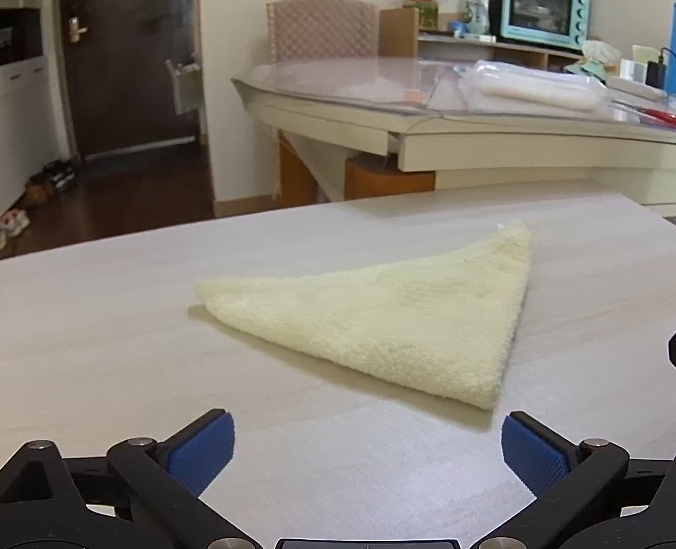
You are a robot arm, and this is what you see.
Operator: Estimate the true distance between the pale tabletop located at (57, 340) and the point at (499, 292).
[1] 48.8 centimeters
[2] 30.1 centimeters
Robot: [2]
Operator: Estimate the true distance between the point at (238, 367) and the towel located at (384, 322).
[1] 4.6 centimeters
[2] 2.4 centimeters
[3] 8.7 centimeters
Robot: [3]
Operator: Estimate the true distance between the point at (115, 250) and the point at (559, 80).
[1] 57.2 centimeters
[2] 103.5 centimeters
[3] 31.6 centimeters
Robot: [1]
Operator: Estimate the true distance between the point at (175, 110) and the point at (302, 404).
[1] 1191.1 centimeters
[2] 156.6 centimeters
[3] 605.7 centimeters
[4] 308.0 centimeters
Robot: [4]
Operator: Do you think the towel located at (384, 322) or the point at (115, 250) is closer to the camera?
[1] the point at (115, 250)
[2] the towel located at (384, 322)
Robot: [2]
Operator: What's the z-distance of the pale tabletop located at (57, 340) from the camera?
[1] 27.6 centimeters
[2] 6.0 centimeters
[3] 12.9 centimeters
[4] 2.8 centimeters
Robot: [1]
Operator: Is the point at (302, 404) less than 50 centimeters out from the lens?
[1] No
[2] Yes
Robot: [2]
